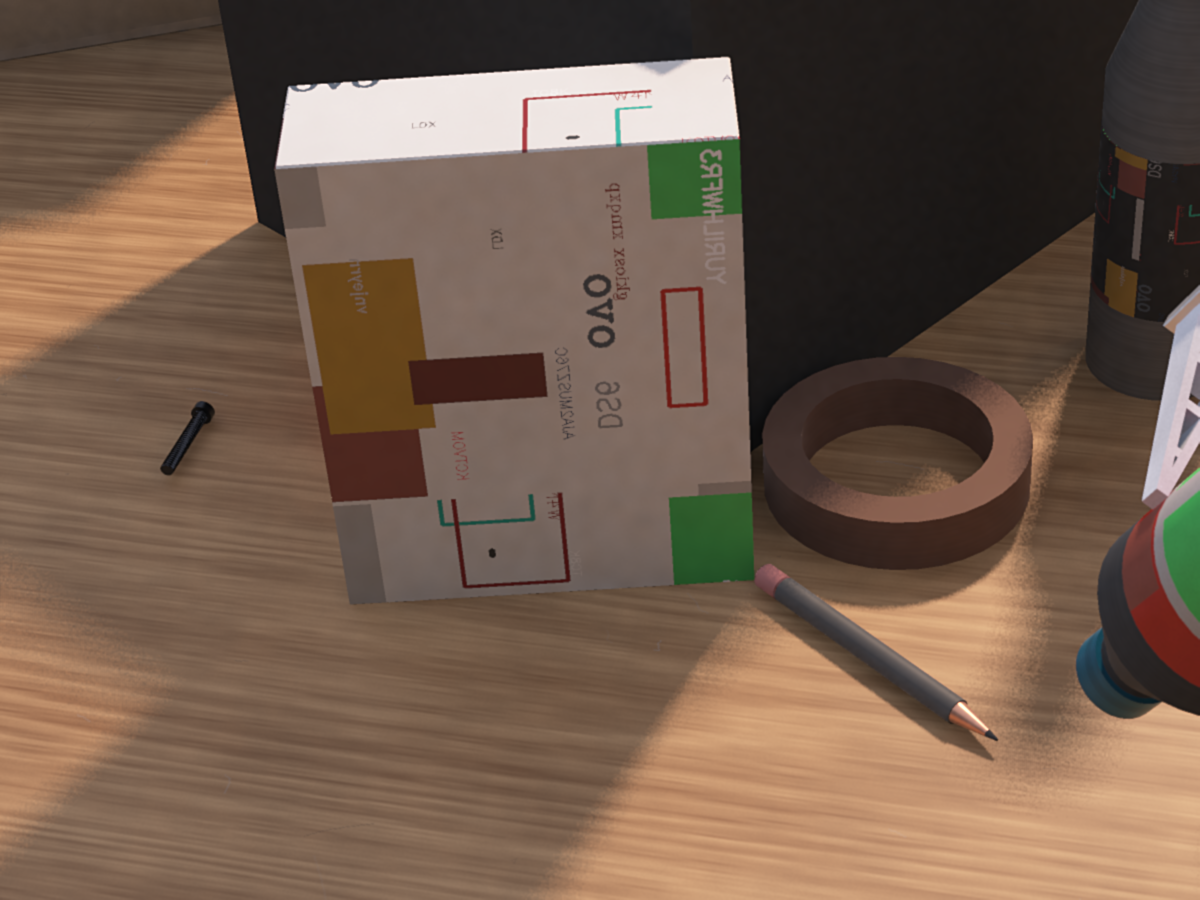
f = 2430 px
From where the picture was taken, the bolt at pixel (188, 435) is about 1.024 m away.
Comparing the box at pixel (525, 326) with the point at (302, 70), the nearer to the camera is the box at pixel (525, 326).
Of the point at (1118, 16) and the pen at pixel (870, 650), the one with the larger depth is the point at (1118, 16).
The bolt at pixel (188, 435) lies at a distance from the pen at pixel (870, 650) of about 0.314 m.
Checking the point at (937, 153) against the point at (479, 781), the one with less depth is the point at (479, 781).
In camera coordinates, the point at (513, 381) has a depth of 0.876 m.
